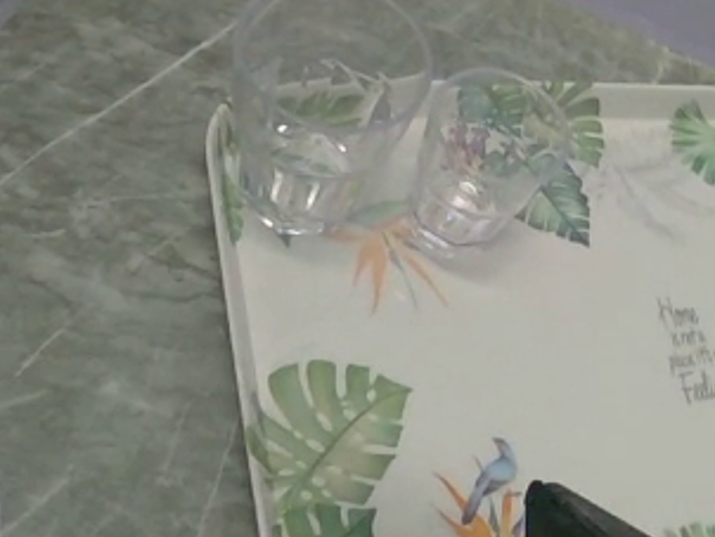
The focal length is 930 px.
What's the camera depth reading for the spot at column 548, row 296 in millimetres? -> The spot at column 548, row 296 sits about 470 mm away.
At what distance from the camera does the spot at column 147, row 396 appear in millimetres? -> I'd estimate 397 mm.
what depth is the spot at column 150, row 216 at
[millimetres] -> It's roughly 442 mm from the lens.
